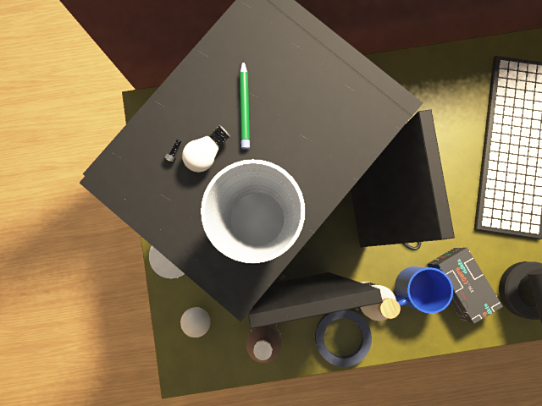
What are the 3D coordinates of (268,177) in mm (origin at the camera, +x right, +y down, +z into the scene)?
(-3, -23, 474)

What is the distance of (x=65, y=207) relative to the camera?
5.753 ft

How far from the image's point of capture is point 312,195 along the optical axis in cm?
54.2

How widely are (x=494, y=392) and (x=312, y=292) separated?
1.32 metres

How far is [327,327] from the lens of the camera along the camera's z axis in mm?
1046

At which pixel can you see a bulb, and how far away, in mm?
(204, 150), 517 mm

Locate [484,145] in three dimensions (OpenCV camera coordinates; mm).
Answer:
(428, -116, 1068)

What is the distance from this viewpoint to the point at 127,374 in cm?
169.9

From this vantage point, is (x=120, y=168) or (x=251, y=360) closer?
(x=120, y=168)

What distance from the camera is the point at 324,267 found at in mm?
1057

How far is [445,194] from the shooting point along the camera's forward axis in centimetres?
54.0

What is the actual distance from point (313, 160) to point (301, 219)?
0.414ft

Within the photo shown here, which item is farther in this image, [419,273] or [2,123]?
[2,123]

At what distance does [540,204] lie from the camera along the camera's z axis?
41.26 inches

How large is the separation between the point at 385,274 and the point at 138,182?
646 mm

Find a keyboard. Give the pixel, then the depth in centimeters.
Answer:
(512, 151), 105.9 centimeters

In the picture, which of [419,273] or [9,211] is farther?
[9,211]

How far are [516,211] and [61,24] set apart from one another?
5.088 ft

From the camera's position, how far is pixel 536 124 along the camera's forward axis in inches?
41.88
